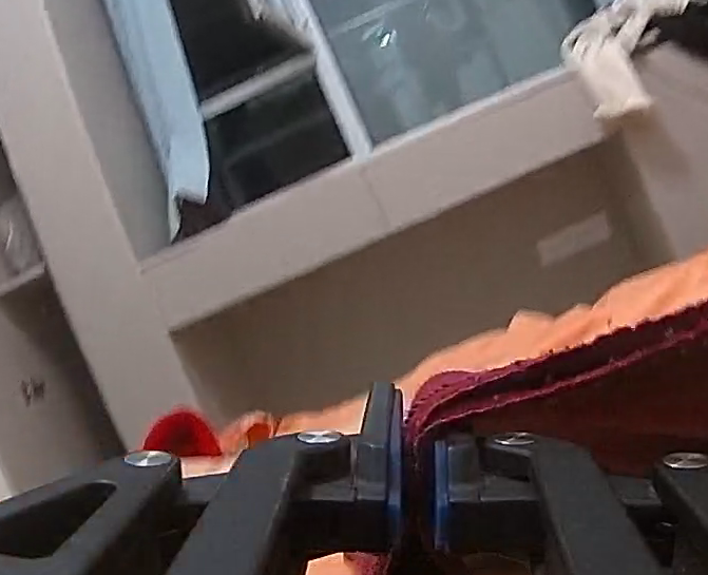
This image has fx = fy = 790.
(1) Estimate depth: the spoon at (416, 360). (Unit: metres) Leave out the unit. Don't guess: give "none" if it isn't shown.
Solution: none
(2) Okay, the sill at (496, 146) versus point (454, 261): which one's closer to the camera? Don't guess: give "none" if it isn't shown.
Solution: sill at (496, 146)
